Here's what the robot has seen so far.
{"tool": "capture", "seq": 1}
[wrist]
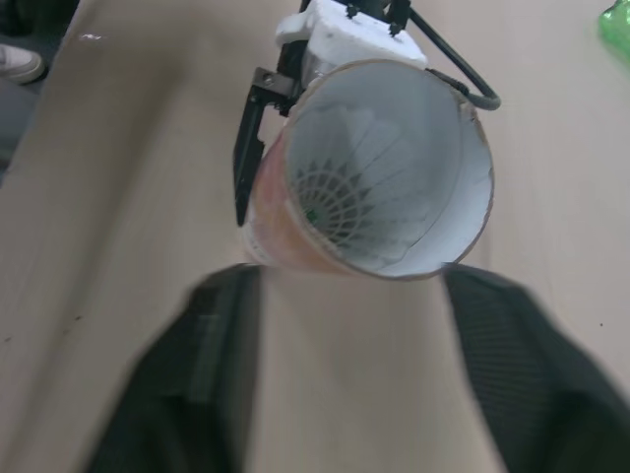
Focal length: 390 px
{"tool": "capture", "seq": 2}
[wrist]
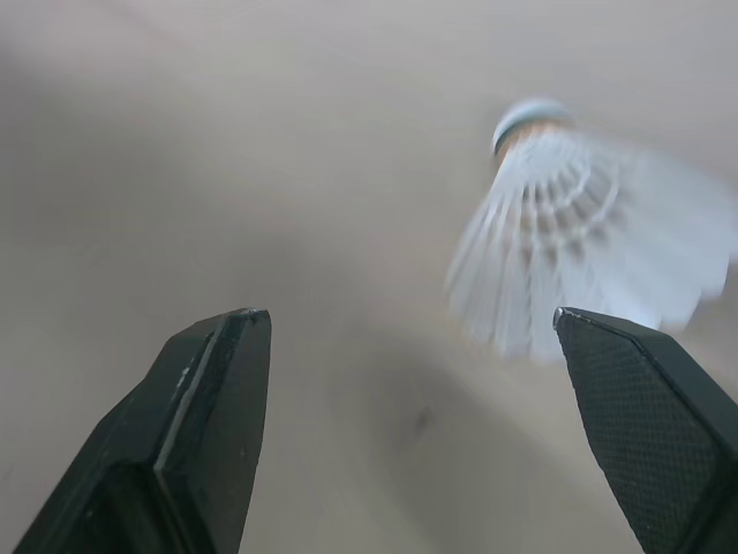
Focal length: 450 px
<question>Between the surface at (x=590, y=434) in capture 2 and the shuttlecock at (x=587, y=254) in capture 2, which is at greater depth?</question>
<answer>the shuttlecock at (x=587, y=254) in capture 2</answer>
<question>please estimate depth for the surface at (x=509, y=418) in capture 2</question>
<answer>0.110 metres</answer>
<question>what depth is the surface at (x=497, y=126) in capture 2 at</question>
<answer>0.177 metres</answer>
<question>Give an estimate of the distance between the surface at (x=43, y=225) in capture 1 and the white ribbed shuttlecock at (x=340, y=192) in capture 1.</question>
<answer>0.157 metres</answer>
